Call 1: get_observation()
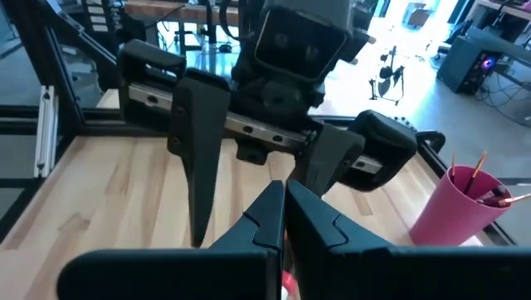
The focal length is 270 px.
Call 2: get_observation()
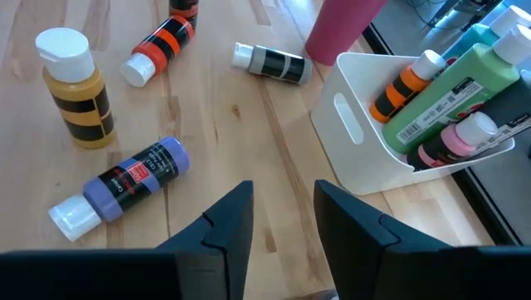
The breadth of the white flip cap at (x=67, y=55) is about 2.7 cm.
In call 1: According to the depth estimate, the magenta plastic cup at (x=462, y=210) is 33.7 cm from the camera.
